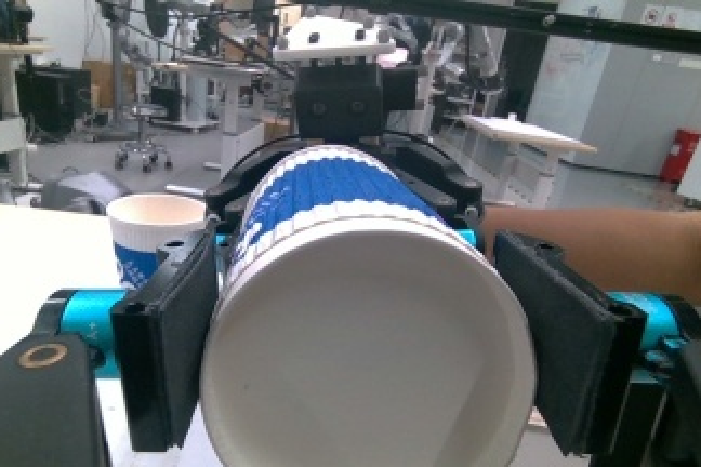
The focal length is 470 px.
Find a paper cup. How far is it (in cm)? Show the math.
Position in the image: (366, 381)
Opposite edges: (221, 300), (534, 394)
Size in the image = sqrt((534 - 221)^2 + (394 - 300)^2) = 327 px
Real size: about 5.4 cm
Depth = focal length * real size / size in the image = 470 * 5.4 / 327 = 7.8 cm
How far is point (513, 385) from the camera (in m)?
0.08
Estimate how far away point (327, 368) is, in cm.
7.7
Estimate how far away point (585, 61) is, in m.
4.28
